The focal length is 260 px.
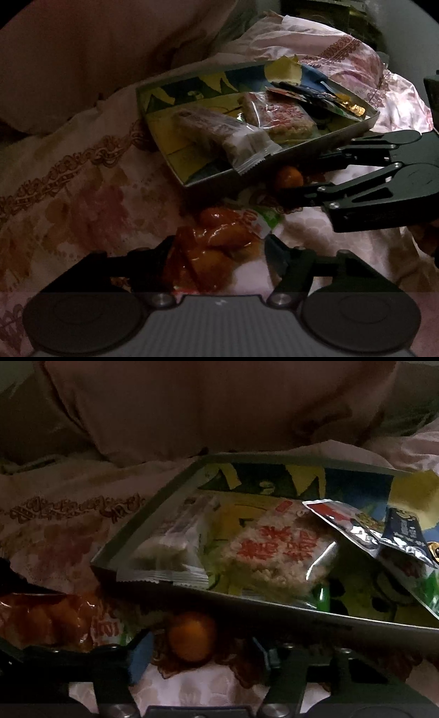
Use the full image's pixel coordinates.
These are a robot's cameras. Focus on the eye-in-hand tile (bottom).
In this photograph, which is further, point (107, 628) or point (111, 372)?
point (111, 372)

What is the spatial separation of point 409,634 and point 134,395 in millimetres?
651

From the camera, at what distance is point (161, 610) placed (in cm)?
18.9

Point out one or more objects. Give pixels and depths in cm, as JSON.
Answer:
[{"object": "small orange ball", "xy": [191, 636], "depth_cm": 15.0}, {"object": "large pink pillow", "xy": [196, 381], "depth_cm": 52.9}, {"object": "rice cracker", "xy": [269, 553], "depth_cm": 17.4}, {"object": "grey tray", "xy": [336, 627], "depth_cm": 13.4}]

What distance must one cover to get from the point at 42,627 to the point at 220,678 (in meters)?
0.13

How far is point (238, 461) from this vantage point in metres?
0.37

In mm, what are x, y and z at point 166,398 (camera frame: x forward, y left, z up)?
(547, 117, 334)

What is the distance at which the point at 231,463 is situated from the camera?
0.38 m

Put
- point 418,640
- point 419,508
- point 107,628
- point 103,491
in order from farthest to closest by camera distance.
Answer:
point 103,491 → point 419,508 → point 107,628 → point 418,640

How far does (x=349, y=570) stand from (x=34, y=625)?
25.1 cm

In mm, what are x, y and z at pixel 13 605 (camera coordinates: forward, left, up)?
(153, 160, -46)

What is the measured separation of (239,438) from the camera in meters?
0.60

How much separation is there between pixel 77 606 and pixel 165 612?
68 millimetres

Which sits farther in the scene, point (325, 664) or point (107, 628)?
point (107, 628)

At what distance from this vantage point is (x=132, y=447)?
1.780 feet

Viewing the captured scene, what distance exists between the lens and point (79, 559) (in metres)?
0.25

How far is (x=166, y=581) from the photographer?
0.17 m

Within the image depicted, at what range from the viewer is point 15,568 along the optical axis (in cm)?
24.7
